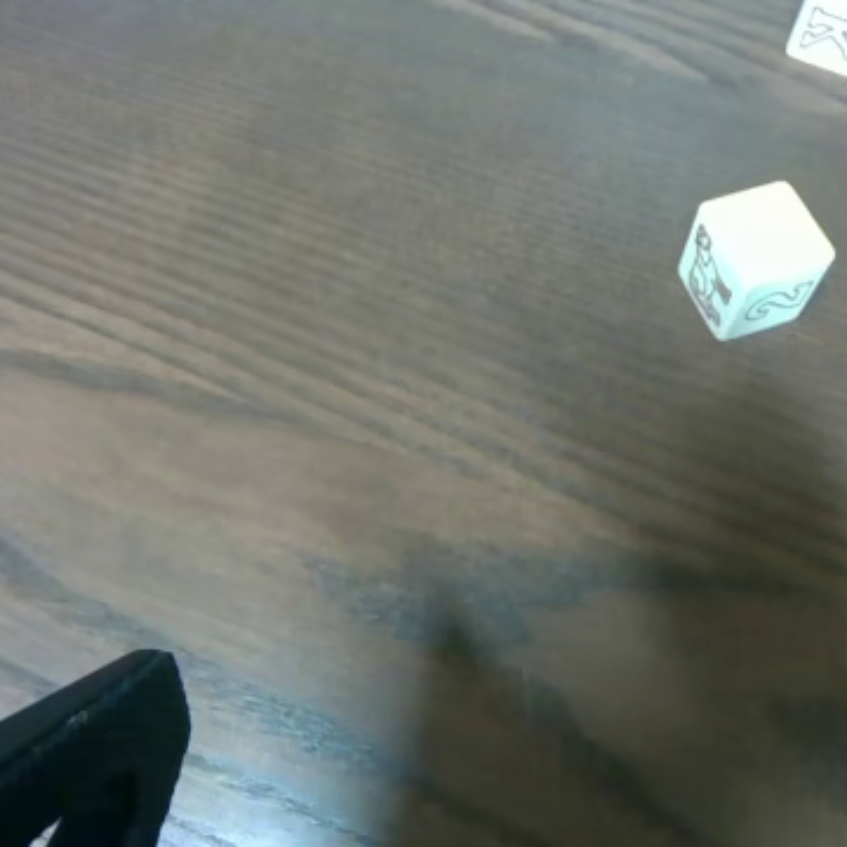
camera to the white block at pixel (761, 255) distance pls 20.8 centimetres.
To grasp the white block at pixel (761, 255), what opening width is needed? 4.0 centimetres.
